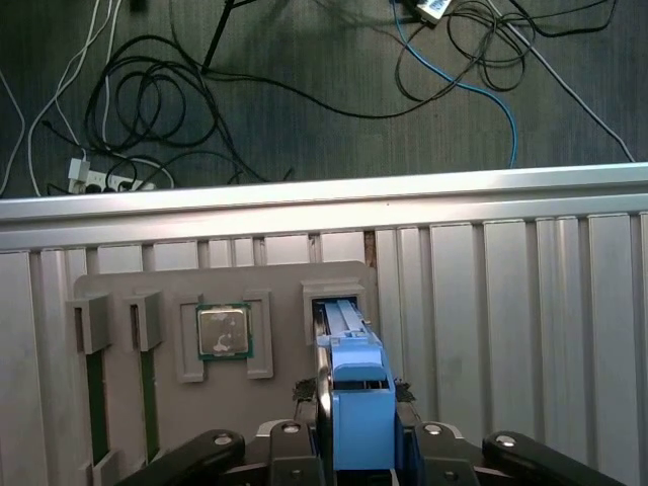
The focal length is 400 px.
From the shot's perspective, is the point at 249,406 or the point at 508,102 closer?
the point at 249,406

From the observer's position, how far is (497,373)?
295 mm

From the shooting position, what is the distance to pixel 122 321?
26.0 cm

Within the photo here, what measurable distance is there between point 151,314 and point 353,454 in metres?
0.19

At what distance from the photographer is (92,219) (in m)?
0.28

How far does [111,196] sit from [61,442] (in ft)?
0.59

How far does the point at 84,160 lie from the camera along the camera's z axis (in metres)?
1.08

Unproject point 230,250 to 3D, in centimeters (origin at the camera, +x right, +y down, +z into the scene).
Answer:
(-6.7, 0.2, 28.7)

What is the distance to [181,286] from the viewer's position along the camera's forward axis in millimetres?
278

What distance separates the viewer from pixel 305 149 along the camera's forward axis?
3.673 feet

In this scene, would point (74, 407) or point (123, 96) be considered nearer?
point (74, 407)

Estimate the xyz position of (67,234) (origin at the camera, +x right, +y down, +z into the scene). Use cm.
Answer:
(-18.2, -1.0, 28.2)

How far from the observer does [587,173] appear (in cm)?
29.3

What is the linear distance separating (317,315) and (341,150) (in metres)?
0.94

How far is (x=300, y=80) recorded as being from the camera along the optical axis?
111.6 cm

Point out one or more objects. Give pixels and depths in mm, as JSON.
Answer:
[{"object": "processor chip", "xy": [224, 332], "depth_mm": 268}, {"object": "disk", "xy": [354, 349], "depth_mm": 142}, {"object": "grey tray", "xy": [274, 278], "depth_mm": 282}]

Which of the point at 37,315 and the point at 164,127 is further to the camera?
the point at 164,127

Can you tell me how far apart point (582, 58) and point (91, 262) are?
136.6 centimetres
